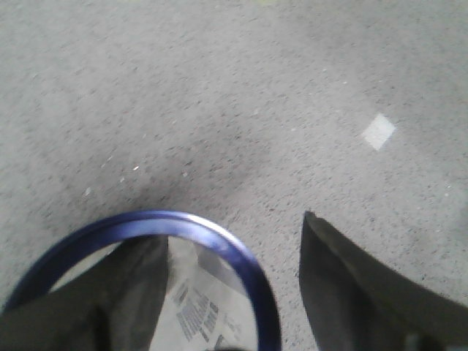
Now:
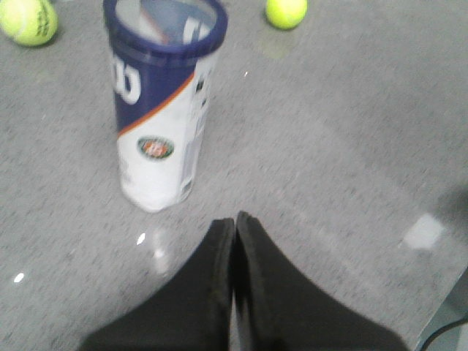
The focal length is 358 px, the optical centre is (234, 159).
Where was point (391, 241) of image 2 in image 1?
hidden
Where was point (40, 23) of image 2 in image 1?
out of view
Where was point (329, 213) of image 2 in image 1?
hidden
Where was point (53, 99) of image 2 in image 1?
out of view
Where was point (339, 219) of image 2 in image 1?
hidden
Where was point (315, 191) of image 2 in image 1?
hidden
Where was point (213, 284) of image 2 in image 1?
on the gripper
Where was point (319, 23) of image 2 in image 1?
out of view
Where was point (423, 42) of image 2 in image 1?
out of view
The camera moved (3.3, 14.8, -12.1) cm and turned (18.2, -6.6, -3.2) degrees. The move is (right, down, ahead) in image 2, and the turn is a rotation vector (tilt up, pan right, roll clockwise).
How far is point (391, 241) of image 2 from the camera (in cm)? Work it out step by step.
In image 1: hidden, so can't triangulate
Depth by eye ≈ 39.9 cm
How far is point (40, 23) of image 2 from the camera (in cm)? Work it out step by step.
In image 1: out of view, so can't triangulate
Depth by eye ≈ 43.9 cm
